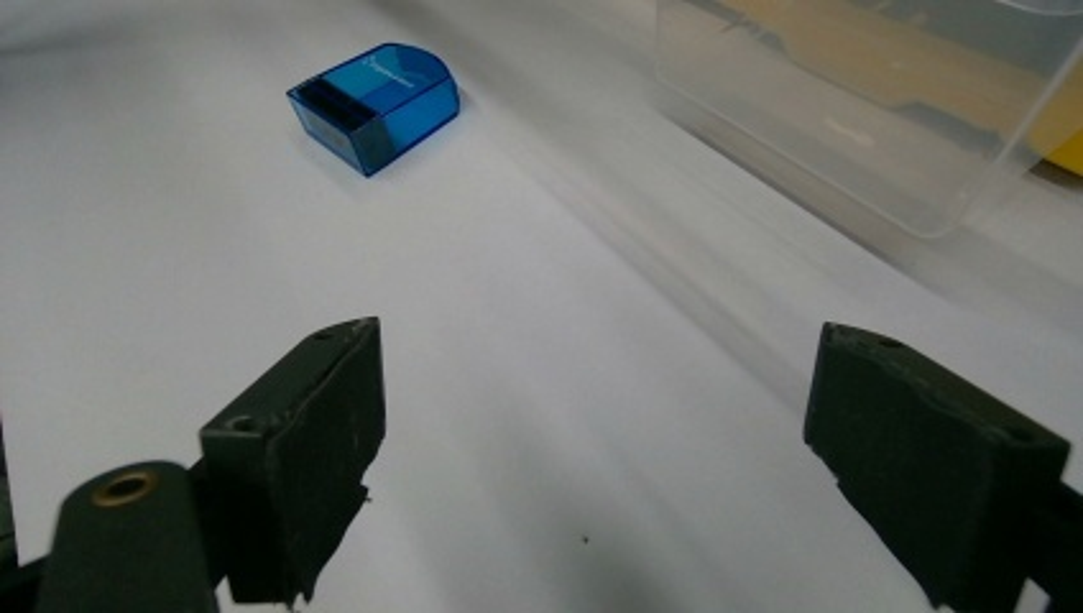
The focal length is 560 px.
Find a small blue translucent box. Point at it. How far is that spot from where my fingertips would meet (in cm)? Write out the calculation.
Where the fingertips would meet: at (584, 349), depth ≈ 11.2 cm
Small blue translucent box: at (376, 103), depth ≈ 22.8 cm
Forward = object depth - fingertip depth = 22.8 - 11.2 = 11.6 cm
Right of the fingertips ≈ -7.6 cm
Down from the fingertips ≈ -9.3 cm
Straight-line distance = sqrt(forward^2 + right^2 + down^2) = sqrt(11.6^2 + (-7.6)^2 + (-9.3)^2) = 16.7 cm
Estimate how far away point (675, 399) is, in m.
0.157
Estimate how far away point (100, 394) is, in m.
0.181
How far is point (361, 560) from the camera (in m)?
0.142
